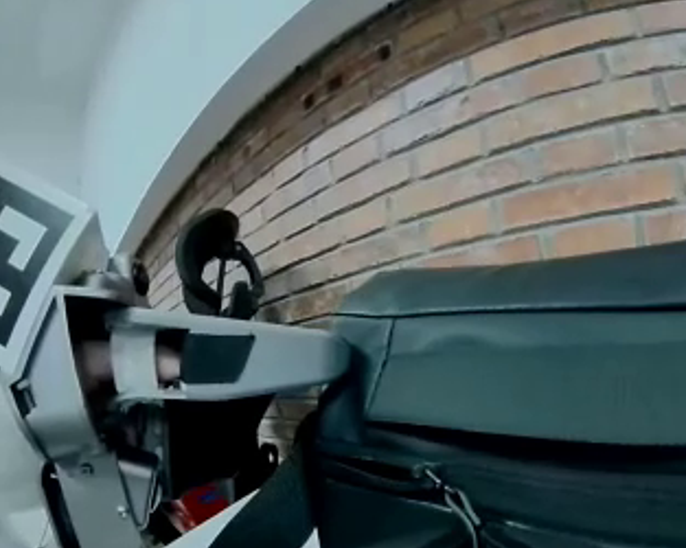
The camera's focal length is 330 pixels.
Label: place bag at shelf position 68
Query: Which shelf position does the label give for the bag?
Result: The label gives shelf position 68.
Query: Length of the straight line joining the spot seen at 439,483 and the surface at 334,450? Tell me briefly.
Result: Straight line: 2.2 inches.
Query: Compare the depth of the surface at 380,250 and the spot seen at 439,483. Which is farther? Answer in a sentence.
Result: The surface at 380,250 is more distant.
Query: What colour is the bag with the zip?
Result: The bag is a dark, blackish teal.
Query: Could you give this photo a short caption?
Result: Gripper beside a dark bag and brick wall
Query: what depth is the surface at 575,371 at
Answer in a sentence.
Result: Its depth is about 2.9 inches.
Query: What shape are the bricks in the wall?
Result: Rectangular
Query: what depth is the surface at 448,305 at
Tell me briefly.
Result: 5.2 inches from the camera.
